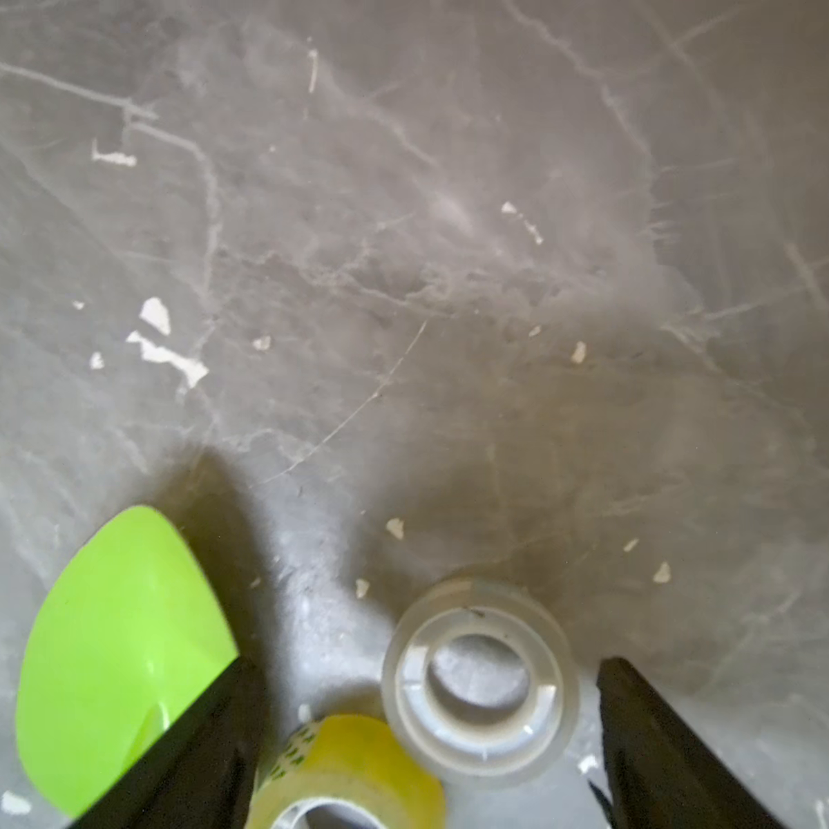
Would a 10 cm slot accommodate the smaller stored roll seen at x=479, y=752 widthwise? (Y/N) -> Y.
What's the depth to the bright green plastic trowel seen at x=133, y=646? No need to be exact. -> 12 cm.
I need the actual distance from the yellow roll seen at x=345, y=767 to the smaller stored roll seen at x=479, y=752, not the on-screen one. No need to be exact. -> 3 cm.
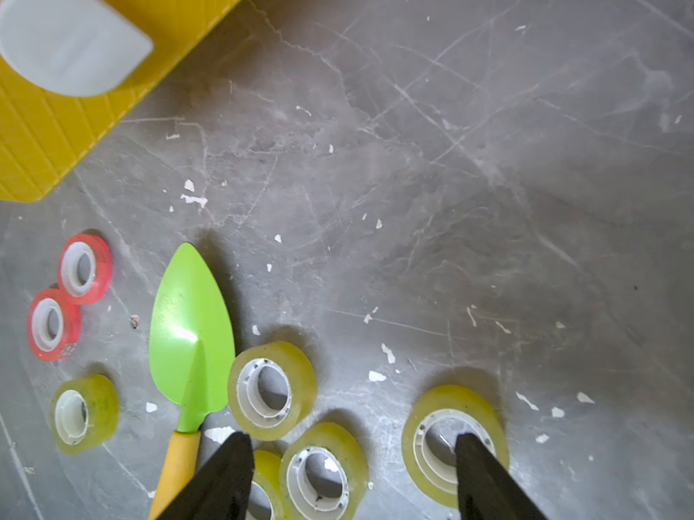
What's the depth to the red tape roll seen at x=84, y=246? No need to be exact. -> 25 cm.
I need the actual distance from the bright green plastic trowel seen at x=190, y=322 to the red tape roll seen at x=84, y=246, not the on-screen one. No need to be exact. -> 12 cm.
